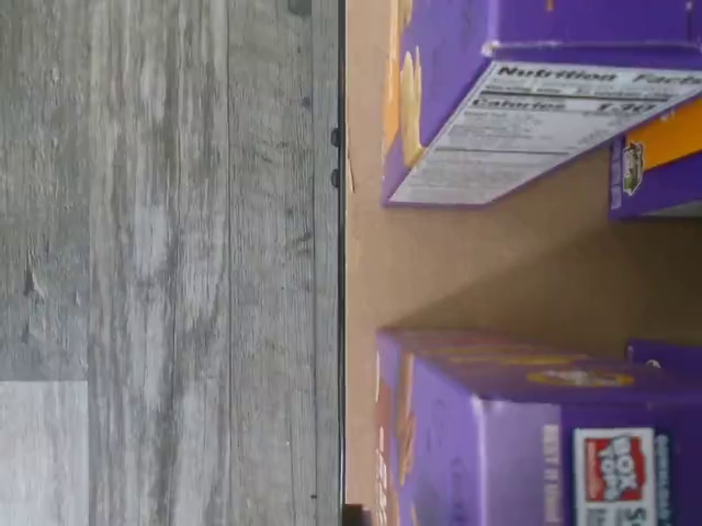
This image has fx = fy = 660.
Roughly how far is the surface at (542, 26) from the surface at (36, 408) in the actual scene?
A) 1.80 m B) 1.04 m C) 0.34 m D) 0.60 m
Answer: C
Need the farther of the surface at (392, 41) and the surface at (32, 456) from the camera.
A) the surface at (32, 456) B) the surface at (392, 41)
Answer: A
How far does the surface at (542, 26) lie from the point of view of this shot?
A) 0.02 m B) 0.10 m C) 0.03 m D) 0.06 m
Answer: B
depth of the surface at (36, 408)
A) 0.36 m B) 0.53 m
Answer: A
